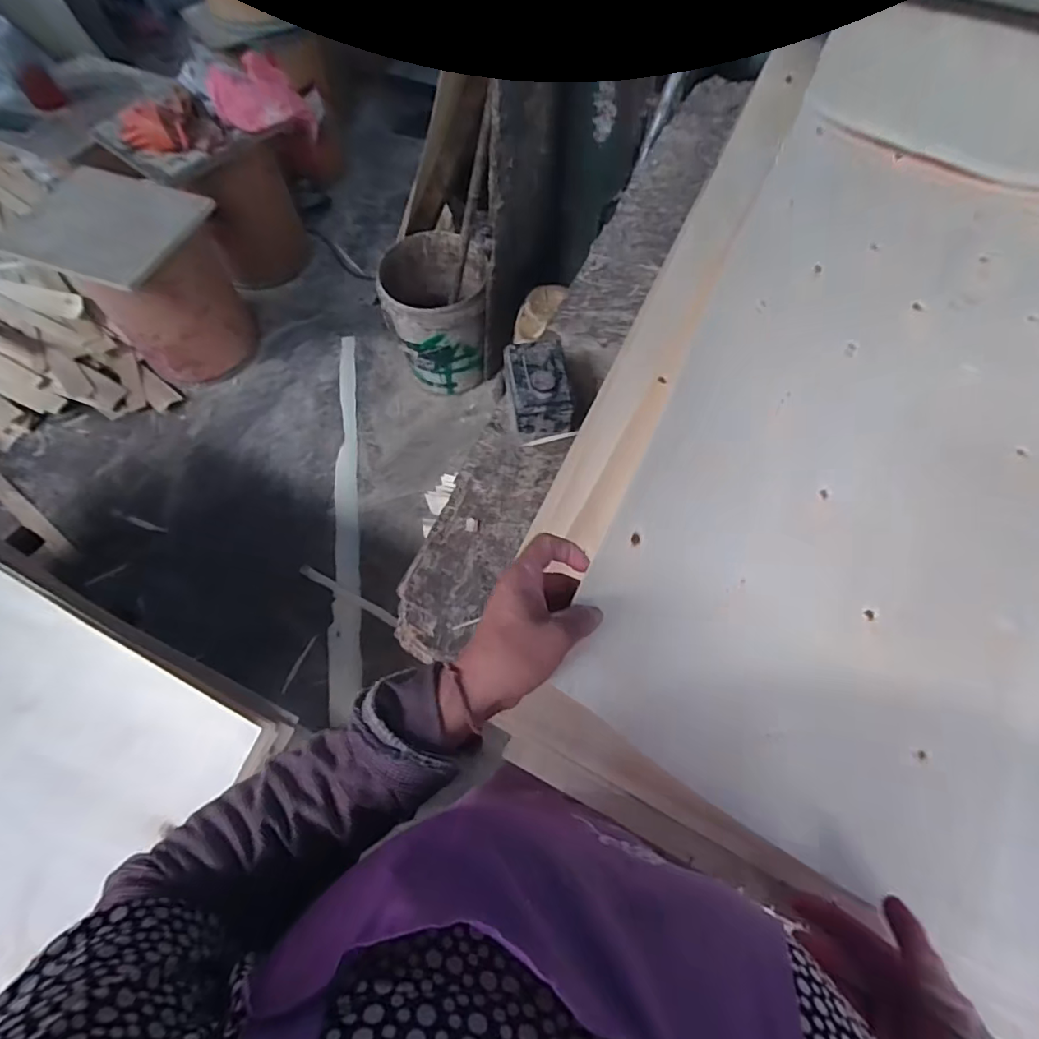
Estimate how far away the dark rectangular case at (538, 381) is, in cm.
68.9
